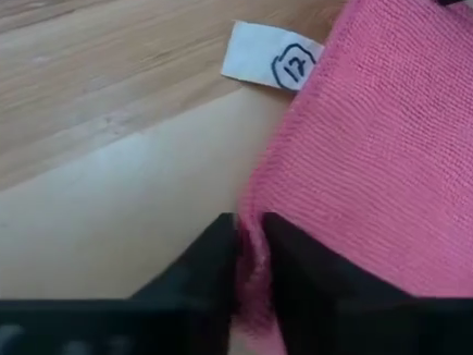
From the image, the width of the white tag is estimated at 28 millimeters.
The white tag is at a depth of 111 millimeters.
